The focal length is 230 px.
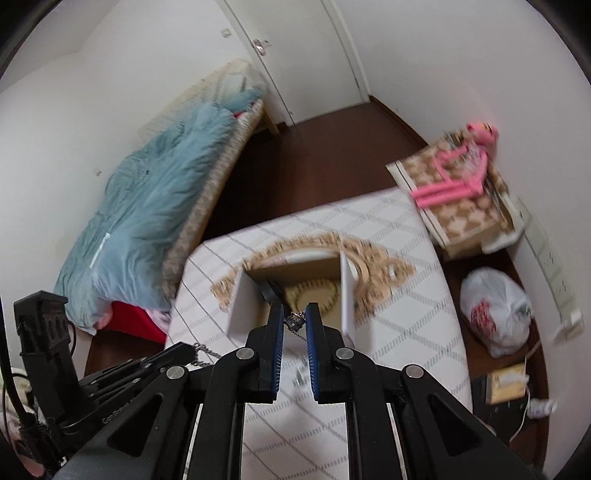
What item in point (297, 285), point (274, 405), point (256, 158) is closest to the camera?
point (274, 405)

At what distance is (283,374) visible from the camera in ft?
1.028

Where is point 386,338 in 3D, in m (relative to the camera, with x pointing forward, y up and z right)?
(0.287, -0.123, 0.132)

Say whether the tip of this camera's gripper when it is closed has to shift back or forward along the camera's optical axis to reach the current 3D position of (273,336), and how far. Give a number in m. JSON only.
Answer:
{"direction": "back", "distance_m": 0.037}

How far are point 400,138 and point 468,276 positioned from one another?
3.823 feet

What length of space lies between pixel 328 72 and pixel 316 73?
12.0 cm

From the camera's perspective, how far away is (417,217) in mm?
385

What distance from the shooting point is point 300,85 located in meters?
1.826

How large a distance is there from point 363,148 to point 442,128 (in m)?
0.667

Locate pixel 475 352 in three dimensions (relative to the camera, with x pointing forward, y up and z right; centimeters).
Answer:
(48.7, -31.5, 56.7)

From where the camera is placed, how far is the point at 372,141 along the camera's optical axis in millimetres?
1433

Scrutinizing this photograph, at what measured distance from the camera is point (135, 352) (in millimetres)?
1065

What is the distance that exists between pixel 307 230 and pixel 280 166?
1358 mm

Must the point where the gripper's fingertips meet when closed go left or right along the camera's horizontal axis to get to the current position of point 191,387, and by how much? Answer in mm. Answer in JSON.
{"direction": "left", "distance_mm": 37}

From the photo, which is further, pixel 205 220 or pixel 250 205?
pixel 250 205

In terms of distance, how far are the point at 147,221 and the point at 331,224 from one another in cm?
55.9

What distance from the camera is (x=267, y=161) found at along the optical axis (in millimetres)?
1825

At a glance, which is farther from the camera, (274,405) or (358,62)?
(358,62)

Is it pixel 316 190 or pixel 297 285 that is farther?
pixel 316 190

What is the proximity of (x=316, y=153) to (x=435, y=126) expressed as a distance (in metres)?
0.923

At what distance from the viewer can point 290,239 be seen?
484 millimetres

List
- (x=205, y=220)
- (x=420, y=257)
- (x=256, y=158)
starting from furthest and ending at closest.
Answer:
(x=256, y=158) → (x=205, y=220) → (x=420, y=257)

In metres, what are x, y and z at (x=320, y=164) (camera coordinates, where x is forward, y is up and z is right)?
(1.485, 0.602, 0.189)

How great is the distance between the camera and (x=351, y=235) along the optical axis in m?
0.426

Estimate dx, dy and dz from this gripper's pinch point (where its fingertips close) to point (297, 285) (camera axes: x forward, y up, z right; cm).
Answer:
(26.8, -2.3, 0.7)

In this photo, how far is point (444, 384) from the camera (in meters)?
0.209

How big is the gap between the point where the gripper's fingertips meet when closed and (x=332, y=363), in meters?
0.055
